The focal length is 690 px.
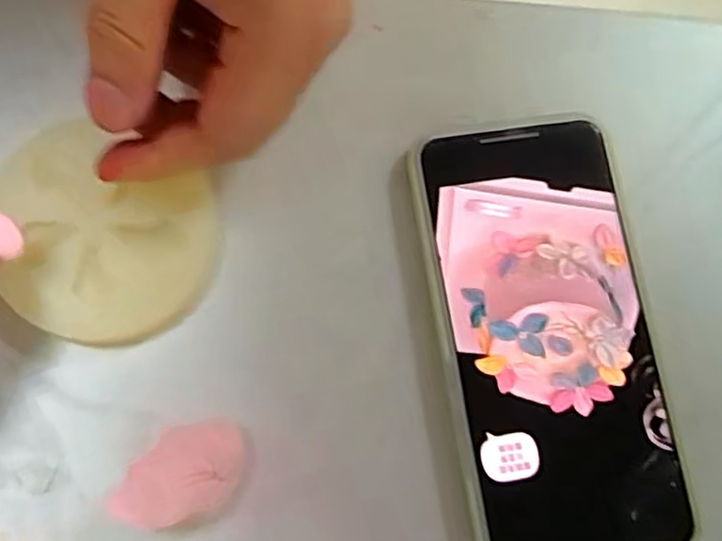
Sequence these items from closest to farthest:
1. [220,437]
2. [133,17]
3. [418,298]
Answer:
[133,17] < [220,437] < [418,298]

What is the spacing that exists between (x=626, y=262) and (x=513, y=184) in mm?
50

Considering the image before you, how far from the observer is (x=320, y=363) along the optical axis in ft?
0.832

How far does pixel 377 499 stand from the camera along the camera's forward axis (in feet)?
0.821

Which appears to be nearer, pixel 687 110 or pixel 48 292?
pixel 48 292

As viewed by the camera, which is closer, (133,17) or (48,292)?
(133,17)

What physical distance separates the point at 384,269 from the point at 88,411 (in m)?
0.120

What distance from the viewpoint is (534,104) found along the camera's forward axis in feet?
0.891

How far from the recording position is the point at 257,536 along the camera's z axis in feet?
0.815

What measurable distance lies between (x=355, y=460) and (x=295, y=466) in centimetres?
2.2

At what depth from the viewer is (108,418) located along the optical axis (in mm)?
246

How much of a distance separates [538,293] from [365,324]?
64 millimetres

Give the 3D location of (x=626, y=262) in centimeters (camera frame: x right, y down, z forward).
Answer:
(9.7, -0.3, 25.8)

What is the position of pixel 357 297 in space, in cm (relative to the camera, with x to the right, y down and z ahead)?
(-0.1, 1.0, 25.8)

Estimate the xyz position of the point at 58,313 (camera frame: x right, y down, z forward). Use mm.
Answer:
(-107, 15, 239)

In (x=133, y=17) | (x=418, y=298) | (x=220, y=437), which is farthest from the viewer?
(x=418, y=298)

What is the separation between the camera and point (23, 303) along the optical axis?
239mm

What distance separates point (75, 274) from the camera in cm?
24.1

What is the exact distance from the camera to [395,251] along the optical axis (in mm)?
262

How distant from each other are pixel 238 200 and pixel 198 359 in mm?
62

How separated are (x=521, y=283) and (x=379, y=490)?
91 millimetres

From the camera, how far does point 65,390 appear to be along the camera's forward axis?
0.805 ft

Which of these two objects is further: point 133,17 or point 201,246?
point 201,246
